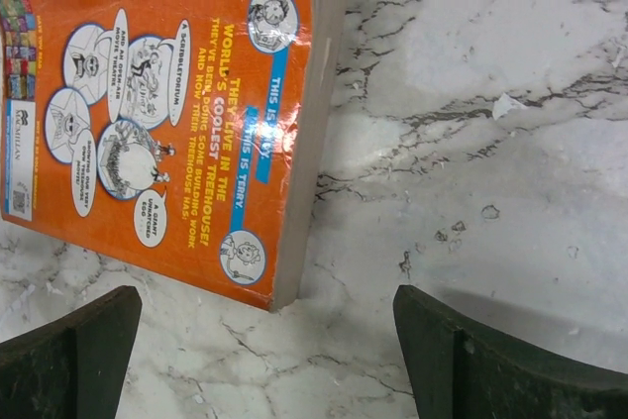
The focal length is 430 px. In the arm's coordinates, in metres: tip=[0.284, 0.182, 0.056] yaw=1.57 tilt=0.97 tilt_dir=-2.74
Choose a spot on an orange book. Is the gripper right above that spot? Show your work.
Orange book: at (167, 91)
Spot straight below the gripper: (318, 280)
Offset right in the picture ≈ -0.057 m
Offset up in the picture ≈ 0.084 m
Picture right, in the arm's axes = (cos(yaw), sin(yaw)) = (cos(1.57), sin(1.57)) = (0.001, 1.000)
Picture up, in the arm's axes = (-sin(yaw), cos(yaw)) = (-1.000, 0.001)
Move = offset right · picture right + offset up · picture up = -0.057 · (0.001, 1.000) + 0.084 · (-1.000, 0.001) = (-0.084, -0.057) m
Target = tip + move = (0.284, 0.182) + (-0.084, -0.057) = (0.200, 0.125) m
Distance to move = √((-0.084)² + (-0.057)²) = 0.102 m
Lined up (within 0.02 m)? 0.102 ≥ 0.02, so no
